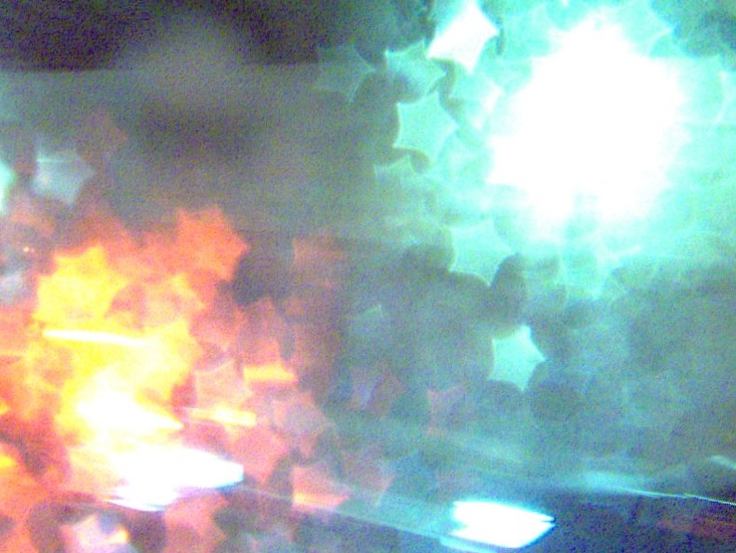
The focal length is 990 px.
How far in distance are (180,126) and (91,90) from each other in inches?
72.5

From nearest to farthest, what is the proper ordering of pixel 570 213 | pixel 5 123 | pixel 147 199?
pixel 570 213 < pixel 147 199 < pixel 5 123

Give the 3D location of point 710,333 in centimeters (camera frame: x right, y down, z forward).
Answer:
(341, 57, 1048)

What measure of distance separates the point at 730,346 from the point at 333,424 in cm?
455

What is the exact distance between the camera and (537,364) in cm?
1121

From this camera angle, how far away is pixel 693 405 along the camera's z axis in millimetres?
10452

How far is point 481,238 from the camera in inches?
459

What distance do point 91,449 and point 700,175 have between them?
23.3 ft

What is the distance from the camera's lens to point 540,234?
448 inches

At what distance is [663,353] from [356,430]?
143 inches

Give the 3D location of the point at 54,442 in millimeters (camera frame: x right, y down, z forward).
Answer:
(-2052, 1043, 6237)

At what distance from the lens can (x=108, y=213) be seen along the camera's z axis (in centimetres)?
1429

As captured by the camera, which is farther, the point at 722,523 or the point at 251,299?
the point at 251,299

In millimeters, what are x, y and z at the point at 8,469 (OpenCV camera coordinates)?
(-2445, 1251, 6443)

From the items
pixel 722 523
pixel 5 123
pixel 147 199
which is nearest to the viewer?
pixel 722 523

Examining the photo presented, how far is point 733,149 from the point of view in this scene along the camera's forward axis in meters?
10.5

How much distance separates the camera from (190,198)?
1363 cm

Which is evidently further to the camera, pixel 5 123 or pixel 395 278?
pixel 5 123

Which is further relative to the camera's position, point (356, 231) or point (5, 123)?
point (5, 123)

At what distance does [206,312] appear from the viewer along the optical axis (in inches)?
524

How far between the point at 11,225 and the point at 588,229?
8952 millimetres

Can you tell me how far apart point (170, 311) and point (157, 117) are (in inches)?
107

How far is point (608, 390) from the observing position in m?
10.9
